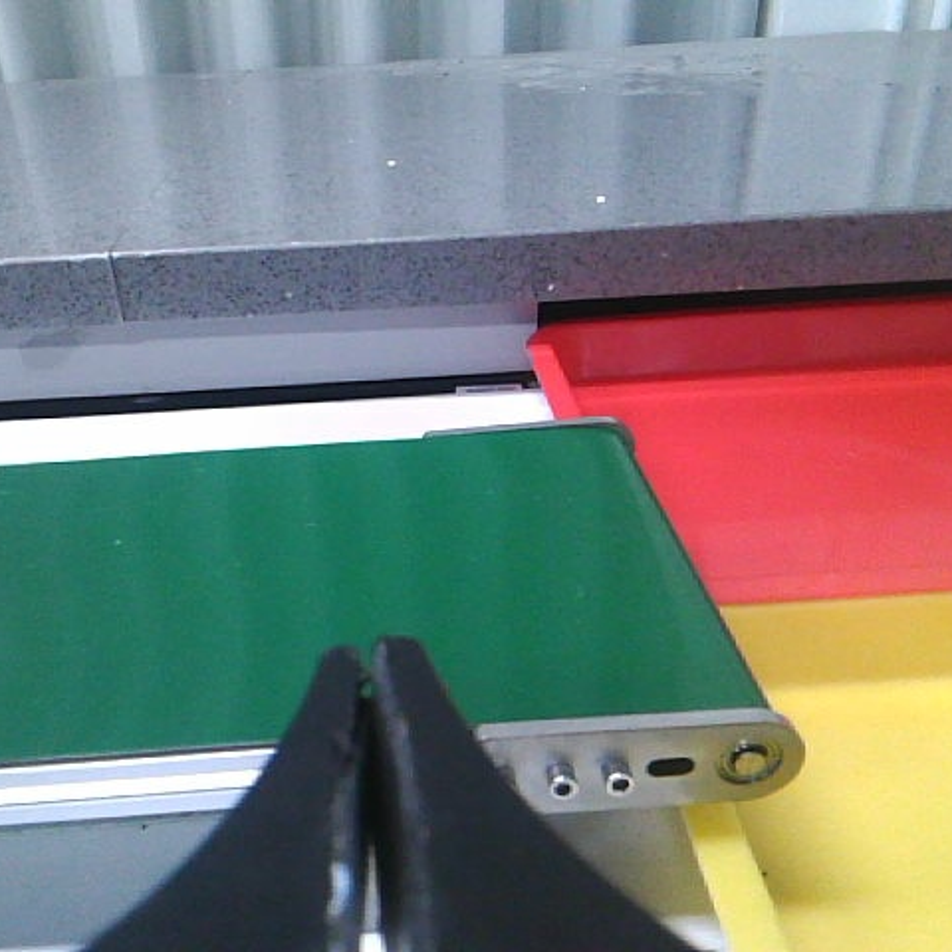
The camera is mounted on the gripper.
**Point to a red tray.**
(806, 447)

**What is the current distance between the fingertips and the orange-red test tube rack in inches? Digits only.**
no orange-red test tube rack in view

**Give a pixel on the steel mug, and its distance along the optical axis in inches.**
steel mug not visible

